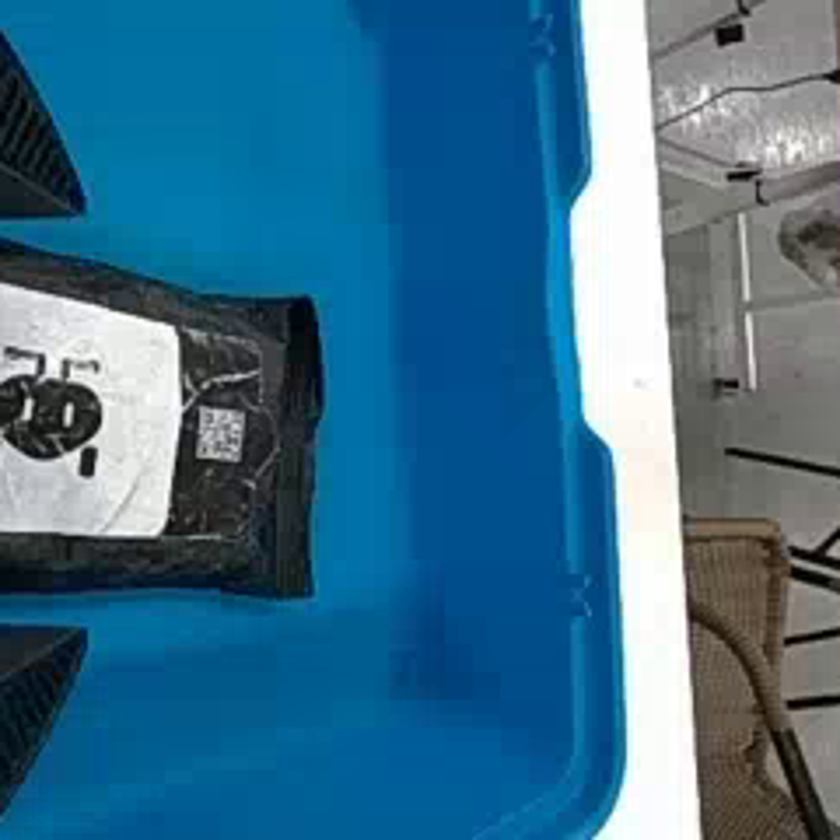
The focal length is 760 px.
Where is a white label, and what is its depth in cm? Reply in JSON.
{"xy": [29, 421], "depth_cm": 17.0}
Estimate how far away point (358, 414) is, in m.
0.27
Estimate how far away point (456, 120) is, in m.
0.27
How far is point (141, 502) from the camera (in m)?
0.19
